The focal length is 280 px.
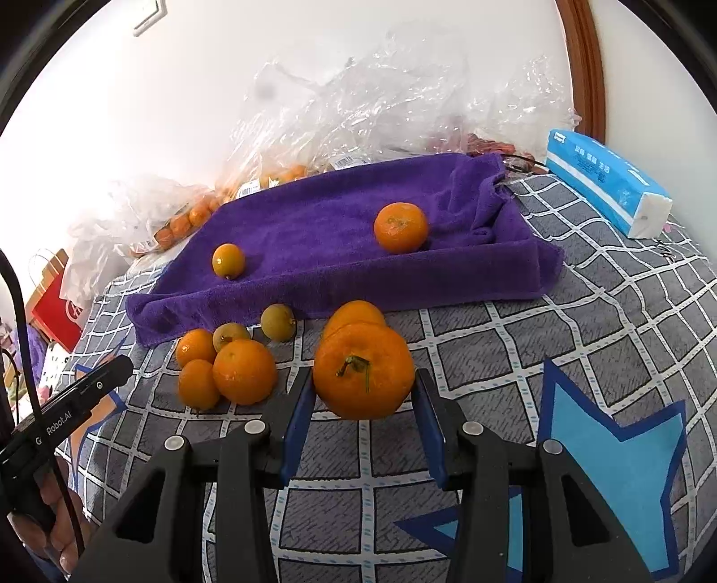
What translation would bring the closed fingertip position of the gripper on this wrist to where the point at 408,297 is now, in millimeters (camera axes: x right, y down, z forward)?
(26, -41, 39)

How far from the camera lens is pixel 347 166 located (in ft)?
1.086

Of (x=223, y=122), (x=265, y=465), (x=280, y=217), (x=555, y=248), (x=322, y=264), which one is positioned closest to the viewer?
(x=265, y=465)

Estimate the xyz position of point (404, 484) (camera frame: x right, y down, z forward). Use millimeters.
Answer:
(18, 80, 104)

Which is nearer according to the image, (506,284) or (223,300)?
(506,284)

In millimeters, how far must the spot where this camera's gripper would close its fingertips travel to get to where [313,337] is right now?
64

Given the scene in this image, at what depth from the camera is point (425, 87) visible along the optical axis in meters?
0.239

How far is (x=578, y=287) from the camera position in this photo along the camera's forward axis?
0.148 metres

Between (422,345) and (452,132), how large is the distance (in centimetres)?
28.2

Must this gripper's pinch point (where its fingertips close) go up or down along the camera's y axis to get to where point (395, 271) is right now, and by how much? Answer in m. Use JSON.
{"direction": "up", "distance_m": 0.056}

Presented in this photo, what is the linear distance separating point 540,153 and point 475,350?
37.2 centimetres

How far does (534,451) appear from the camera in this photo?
0.214ft

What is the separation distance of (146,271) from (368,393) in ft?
1.421

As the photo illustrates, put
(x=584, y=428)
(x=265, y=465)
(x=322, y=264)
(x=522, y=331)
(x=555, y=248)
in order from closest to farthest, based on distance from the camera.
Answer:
(x=265, y=465), (x=584, y=428), (x=522, y=331), (x=555, y=248), (x=322, y=264)

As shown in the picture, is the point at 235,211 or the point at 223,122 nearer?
the point at 235,211

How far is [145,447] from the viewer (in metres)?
0.130

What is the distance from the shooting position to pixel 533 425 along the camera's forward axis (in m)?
0.106

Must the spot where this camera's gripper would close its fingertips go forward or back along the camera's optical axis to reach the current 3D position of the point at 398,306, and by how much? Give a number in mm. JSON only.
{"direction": "forward", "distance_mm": 44}

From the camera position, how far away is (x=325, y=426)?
0.133 metres

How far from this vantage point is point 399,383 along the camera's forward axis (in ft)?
0.332

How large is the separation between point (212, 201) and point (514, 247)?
0.478 metres

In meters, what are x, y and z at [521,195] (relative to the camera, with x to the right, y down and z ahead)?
(0.171, -0.118, 0.248)

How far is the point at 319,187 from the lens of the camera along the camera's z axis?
0.319m

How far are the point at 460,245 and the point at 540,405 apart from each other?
0.439 feet

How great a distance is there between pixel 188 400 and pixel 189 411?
1.9cm

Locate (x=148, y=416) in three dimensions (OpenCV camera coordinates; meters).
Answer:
(-0.166, 0.085, 0.151)

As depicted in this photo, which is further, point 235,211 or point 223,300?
point 235,211
